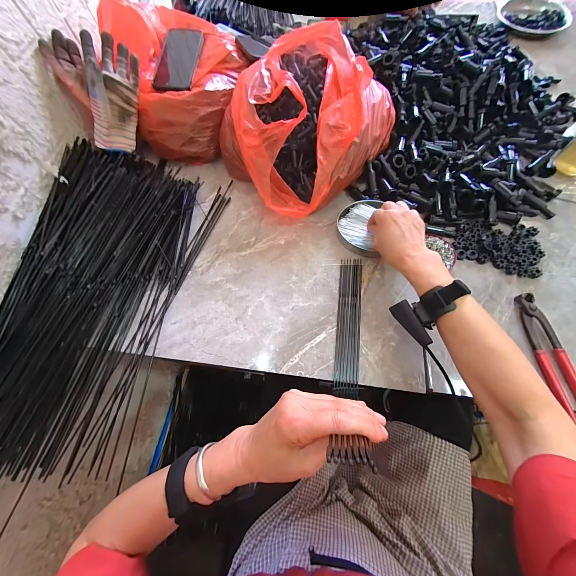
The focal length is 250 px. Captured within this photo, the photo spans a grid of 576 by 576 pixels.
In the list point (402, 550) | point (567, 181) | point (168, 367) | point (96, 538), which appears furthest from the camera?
point (168, 367)

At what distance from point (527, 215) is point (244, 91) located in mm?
591

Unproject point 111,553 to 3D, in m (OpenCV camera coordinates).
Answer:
(-0.174, 0.262, 0.245)

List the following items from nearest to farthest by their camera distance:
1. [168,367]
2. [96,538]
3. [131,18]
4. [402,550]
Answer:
[96,538]
[402,550]
[131,18]
[168,367]

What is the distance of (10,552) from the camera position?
45.5 centimetres

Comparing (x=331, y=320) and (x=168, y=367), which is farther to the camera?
(x=168, y=367)

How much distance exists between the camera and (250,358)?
15.87 inches

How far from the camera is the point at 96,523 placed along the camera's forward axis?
266mm

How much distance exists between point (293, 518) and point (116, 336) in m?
0.43

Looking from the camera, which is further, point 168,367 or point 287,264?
point 168,367

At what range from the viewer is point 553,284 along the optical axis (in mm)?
431

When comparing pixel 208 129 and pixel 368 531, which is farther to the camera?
pixel 208 129

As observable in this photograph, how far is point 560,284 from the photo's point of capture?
1.408ft

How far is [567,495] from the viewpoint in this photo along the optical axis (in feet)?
0.62

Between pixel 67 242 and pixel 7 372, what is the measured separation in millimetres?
217

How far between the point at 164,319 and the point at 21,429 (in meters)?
0.24

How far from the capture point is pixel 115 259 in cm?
44.3

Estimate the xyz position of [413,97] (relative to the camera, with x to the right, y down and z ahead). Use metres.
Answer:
(0.263, -0.399, 0.520)

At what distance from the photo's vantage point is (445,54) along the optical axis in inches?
21.58

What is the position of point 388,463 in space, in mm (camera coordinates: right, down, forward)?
(195, 341, 485)

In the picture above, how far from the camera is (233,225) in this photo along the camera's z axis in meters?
0.51

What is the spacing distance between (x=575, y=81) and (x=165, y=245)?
105.6 centimetres

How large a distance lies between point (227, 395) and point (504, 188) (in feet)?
3.56
